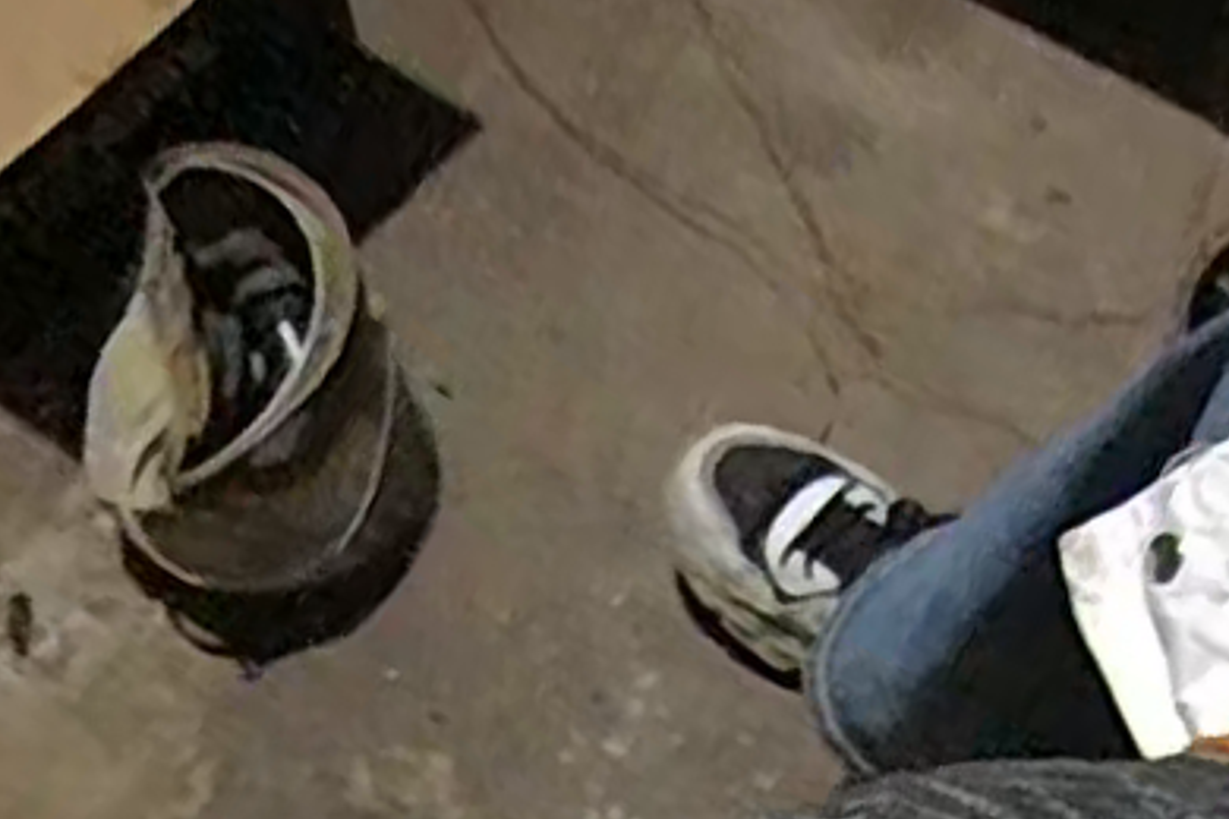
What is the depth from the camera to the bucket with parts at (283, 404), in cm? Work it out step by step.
Opposite edges: (143, 170), (341, 638)
Actual size across the view ≈ 23.6 cm
Size in the image = sqrt((341 - 143)^2 + (638 - 170)^2) = 508 px
Focal length ≈ 1760 px
Distance from the camera = focal length * actual size / size in the image = 1760 * 23.6 / 508 = 81.8 cm
